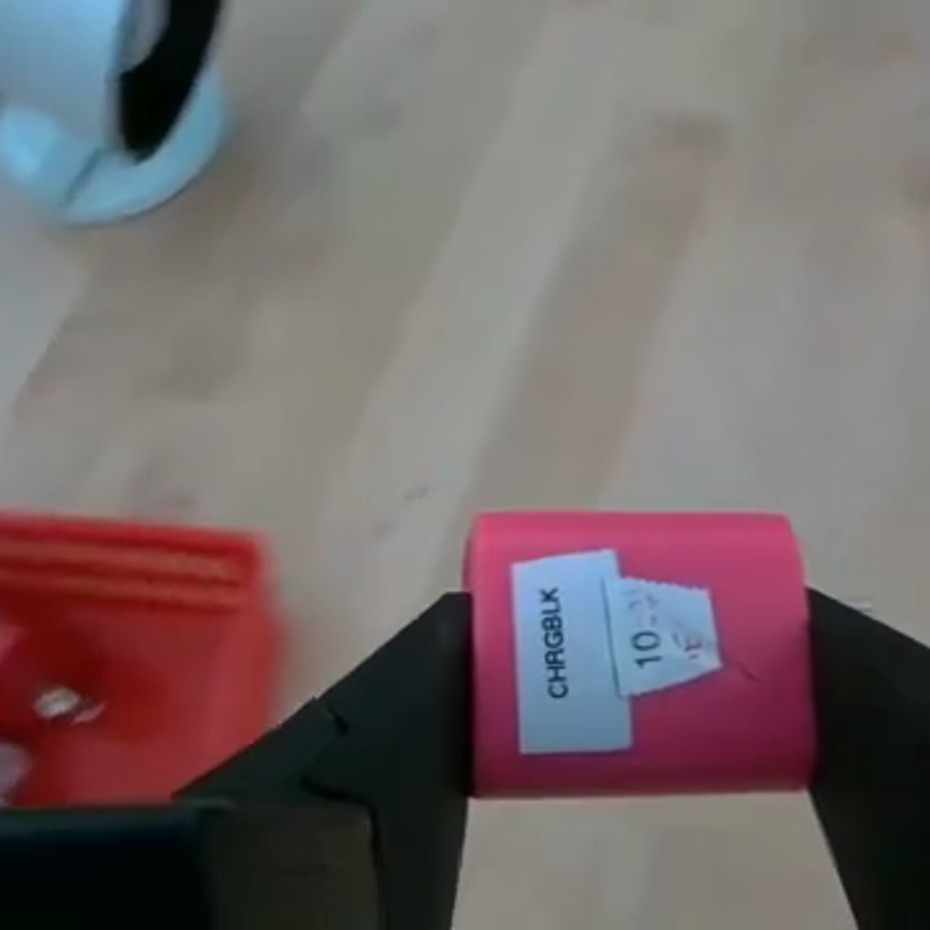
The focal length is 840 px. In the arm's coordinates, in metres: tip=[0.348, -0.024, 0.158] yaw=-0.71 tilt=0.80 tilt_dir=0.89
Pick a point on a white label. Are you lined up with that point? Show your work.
White label: at (631, 649)
Spot straight below the gripper: (626, 619)
Gap right in the picture ≈ -0.001 m
Gap up in the picture ≈ -0.008 m
Picture right, in the arm's axes = (cos(yaw), sin(yaw)) = (cos(-0.71), sin(-0.71)) = (0.758, -0.652)
Picture up, in the arm's axes = (-sin(yaw), cos(yaw)) = (0.652, 0.758)
Move = gap right × picture right + gap up × picture up = -0.001 × (0.758, -0.652) + (-0.008) × (0.652, 0.758) = (-0.006, -0.005) m
Goal = tip + move = (0.348, -0.024) + (-0.006, -0.005) = (0.342, -0.029) m
Distance to move = √((-0.006)² + (-0.005)²) = 0.008 m
Lined up (within 0.02 m)? 0.008 < 0.02, so yes
